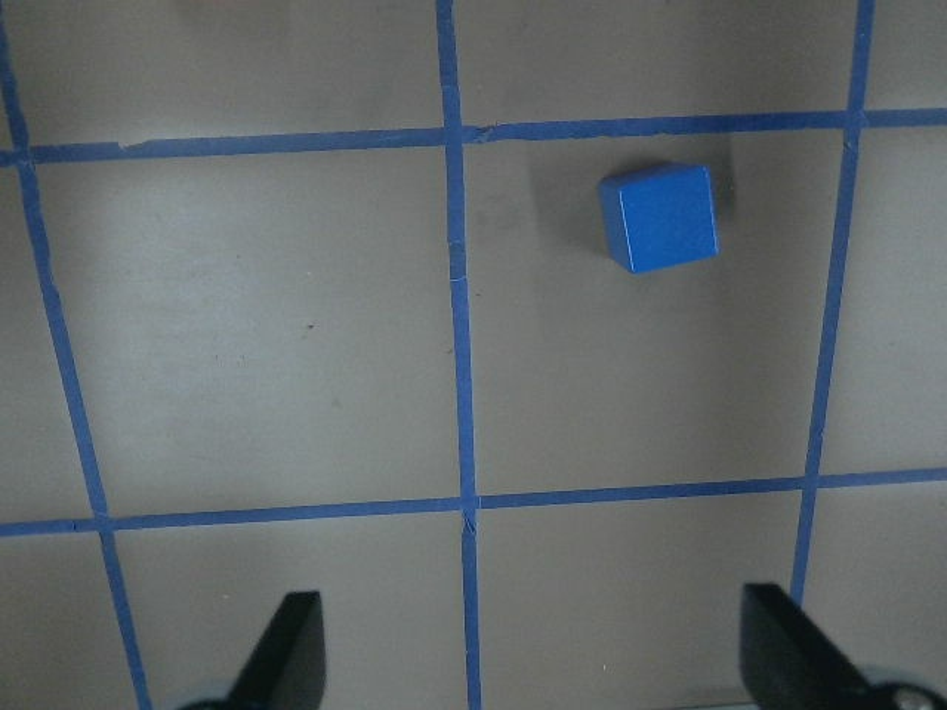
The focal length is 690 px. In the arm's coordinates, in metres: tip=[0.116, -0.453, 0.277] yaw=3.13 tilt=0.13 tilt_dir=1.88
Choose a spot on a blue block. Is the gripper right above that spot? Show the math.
Blue block: pixel (659, 207)
Going straight down, the gripper lands at: (476, 342)
Error right in the picture ≈ 0.097 m
Error up in the picture ≈ 0.082 m
Picture right, in the arm's axes = (cos(yaw), sin(yaw)) = (cos(3.13), sin(3.13)) = (-1.000, 0.012)
Picture up, in the arm's axes = (-sin(yaw), cos(yaw)) = (-0.012, -1.000)
Move = error right * picture right + error up * picture up = 0.097 * (-1.000, 0.012) + 0.082 * (-0.012, -1.000) = (-0.098, -0.081) m
New position = tip + move = (0.116, -0.453) + (-0.098, -0.081) = (0.018, -0.534) m
Length of the move = sqrt((-0.098)^2 + (-0.081)^2) = 0.127 m
Lined up (within 0.02 m)? 0.127 >= 0.02, so no
